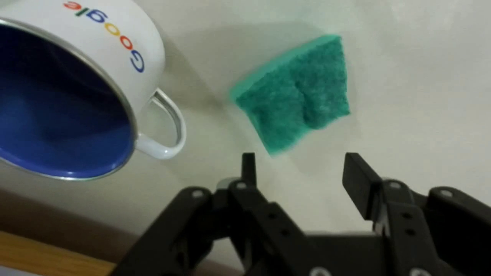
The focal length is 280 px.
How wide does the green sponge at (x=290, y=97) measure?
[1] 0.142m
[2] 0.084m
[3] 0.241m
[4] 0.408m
2
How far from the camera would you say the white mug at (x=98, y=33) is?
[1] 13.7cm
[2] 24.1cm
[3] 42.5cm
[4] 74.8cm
1
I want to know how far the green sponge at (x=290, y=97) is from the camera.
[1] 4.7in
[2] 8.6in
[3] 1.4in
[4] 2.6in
2
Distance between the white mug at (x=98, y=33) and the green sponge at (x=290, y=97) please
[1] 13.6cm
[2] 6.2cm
1
